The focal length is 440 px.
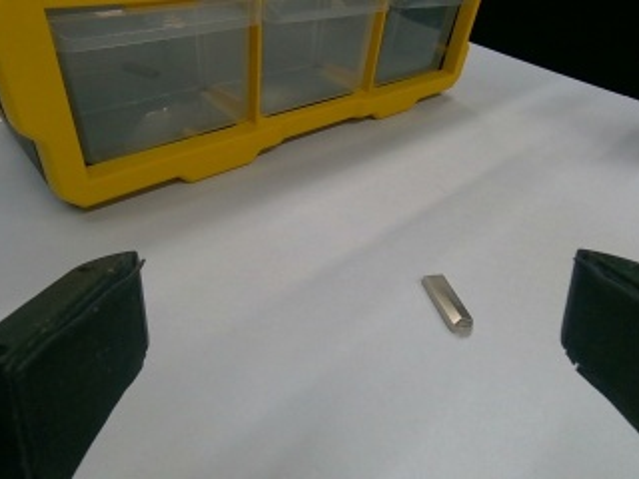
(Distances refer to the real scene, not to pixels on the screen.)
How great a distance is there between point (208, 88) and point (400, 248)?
0.156 meters

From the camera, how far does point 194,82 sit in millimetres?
263

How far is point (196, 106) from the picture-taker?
0.896ft

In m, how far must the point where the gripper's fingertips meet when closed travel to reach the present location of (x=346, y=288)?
0.118

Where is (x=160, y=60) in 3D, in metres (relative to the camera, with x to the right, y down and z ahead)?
(-0.089, -0.100, 0.240)

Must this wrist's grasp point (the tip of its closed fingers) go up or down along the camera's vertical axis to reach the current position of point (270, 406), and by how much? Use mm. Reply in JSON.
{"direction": "down", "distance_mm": 60}

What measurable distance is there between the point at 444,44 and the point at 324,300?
0.329 m

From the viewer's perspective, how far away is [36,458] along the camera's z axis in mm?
60

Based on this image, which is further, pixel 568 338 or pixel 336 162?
pixel 336 162

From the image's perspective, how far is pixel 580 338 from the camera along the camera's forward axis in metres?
0.078

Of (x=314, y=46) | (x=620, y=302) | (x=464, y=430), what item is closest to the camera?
(x=620, y=302)

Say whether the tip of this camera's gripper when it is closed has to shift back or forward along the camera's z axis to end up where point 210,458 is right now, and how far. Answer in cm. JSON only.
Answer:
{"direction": "forward", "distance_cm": 4.2}

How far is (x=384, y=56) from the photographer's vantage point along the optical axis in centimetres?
37.6

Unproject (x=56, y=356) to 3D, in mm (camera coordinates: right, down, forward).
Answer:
(-39, 17, 63)

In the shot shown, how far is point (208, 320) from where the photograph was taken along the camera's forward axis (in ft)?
0.663

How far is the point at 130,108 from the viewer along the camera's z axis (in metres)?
0.243

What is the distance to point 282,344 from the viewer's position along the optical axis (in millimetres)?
198

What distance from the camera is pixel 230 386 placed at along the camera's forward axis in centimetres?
17.8

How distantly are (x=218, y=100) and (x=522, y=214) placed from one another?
0.726 ft

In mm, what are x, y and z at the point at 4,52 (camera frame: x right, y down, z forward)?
(-132, -78, 176)

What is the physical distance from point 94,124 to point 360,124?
8.73 inches

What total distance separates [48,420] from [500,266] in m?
0.246

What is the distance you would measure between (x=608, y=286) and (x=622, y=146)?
0.425 metres

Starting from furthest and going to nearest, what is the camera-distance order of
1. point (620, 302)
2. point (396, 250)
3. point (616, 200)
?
point (616, 200) > point (396, 250) > point (620, 302)

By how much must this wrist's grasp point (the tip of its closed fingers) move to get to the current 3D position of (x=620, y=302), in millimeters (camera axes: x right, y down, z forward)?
(41, 2, -44)

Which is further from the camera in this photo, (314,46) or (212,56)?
(314,46)
